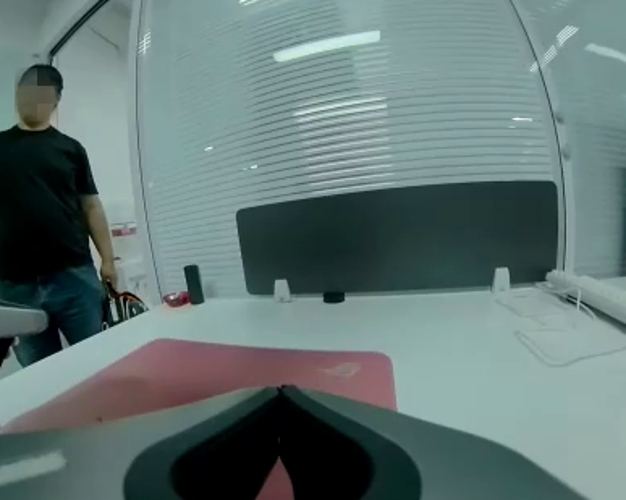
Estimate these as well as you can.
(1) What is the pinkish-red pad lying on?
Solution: It is lying on the white desk.
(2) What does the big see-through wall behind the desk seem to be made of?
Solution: It seems to be made of glass, with slatted blinds visible in it.
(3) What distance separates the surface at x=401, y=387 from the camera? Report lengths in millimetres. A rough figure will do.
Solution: Roughly 251 mm.
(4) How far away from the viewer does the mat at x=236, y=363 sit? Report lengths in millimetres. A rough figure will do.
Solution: The camera is 322 mm from the mat at x=236, y=363.
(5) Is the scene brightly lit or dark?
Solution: It is brightly lit, with light reflecting off the glass wall.
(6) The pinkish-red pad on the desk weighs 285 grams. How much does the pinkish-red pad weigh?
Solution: 285 grams
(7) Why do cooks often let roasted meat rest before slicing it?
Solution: Resting helps the meat hold on to its juices when it is cut.
